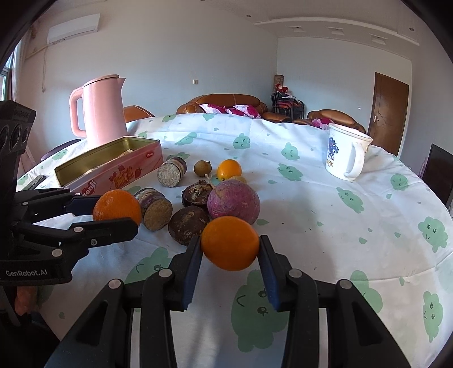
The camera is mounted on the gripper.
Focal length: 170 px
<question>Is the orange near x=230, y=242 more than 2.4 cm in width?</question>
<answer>yes</answer>
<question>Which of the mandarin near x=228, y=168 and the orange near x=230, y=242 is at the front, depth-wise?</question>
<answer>orange</answer>
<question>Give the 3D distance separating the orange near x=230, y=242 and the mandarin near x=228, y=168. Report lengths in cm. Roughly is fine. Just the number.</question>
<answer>16</answer>
